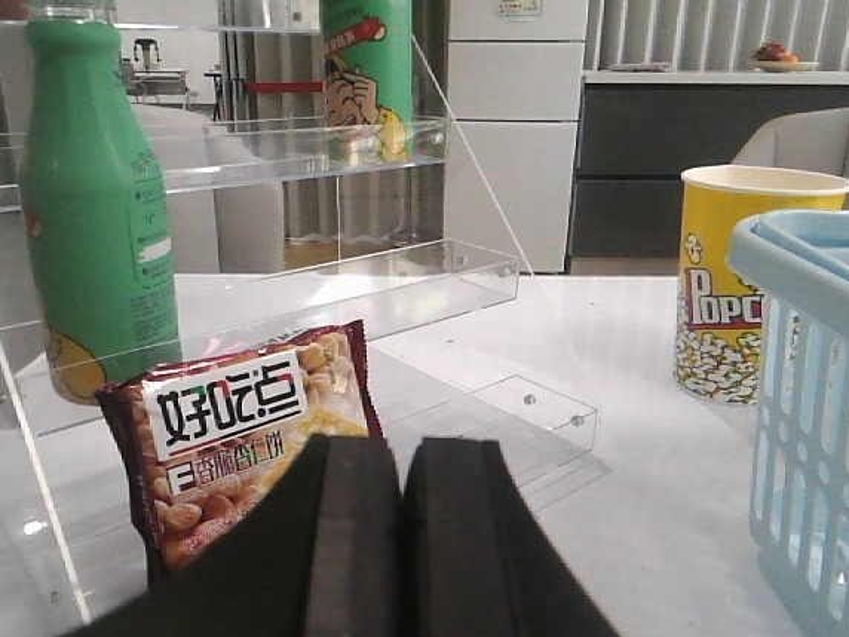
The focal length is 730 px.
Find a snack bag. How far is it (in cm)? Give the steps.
Position in the image: (248, 437)
Opposite edges: (130, 480), (374, 413)
Apparent size = √((374 − 130)² + (480 − 413)²) = 253 px
Physical size ≈ 13.3 cm
Distance = focal length × physical size ÷ apparent size = 730 × 13.3 ÷ 253 = 38.4 cm
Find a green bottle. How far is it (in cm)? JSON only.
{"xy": [94, 208], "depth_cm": 33.6}
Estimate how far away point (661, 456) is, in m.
0.520
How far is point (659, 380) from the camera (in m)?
0.640
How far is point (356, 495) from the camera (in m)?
0.096
